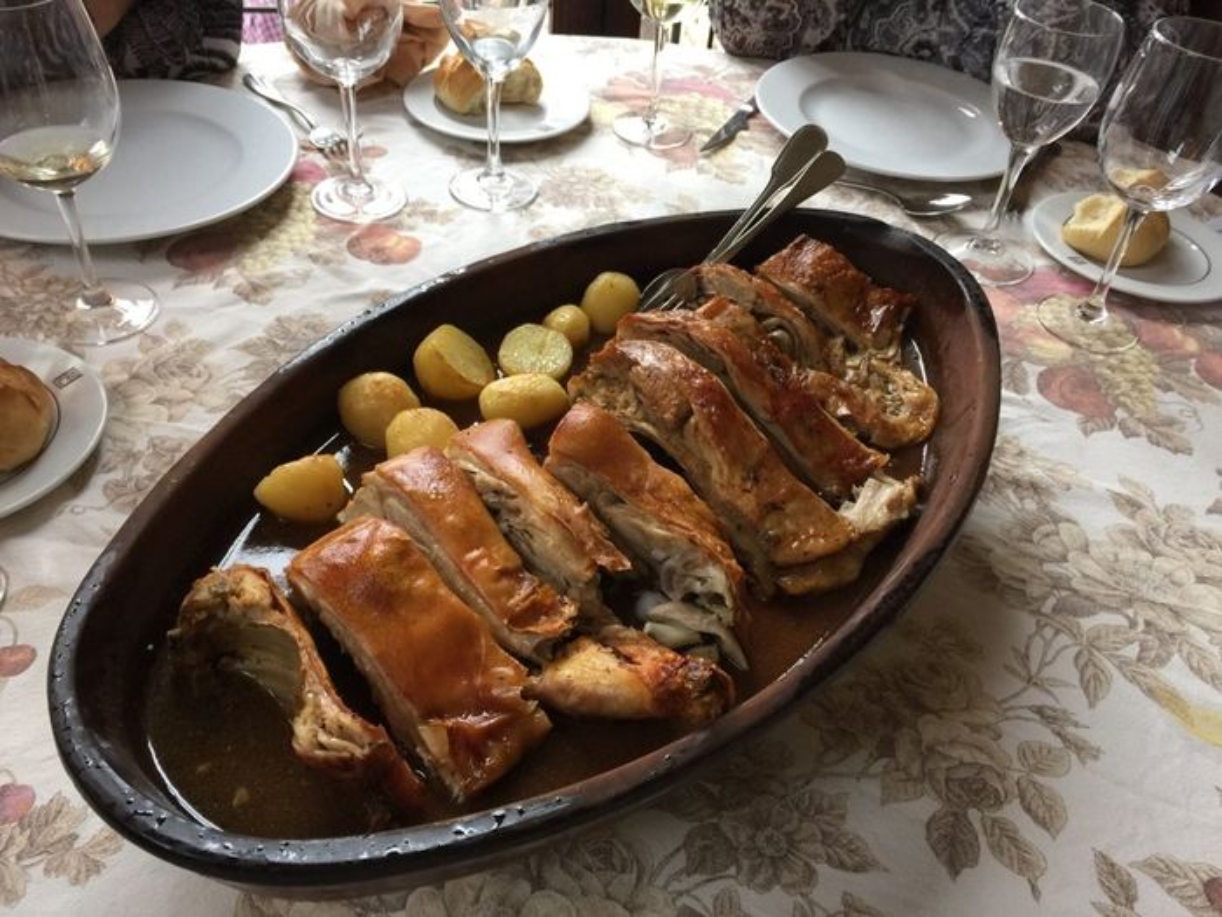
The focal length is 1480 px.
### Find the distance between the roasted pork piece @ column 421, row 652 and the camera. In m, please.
~0.659 m

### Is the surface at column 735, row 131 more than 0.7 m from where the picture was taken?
yes

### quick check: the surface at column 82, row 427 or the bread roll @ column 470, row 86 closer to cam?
the surface at column 82, row 427

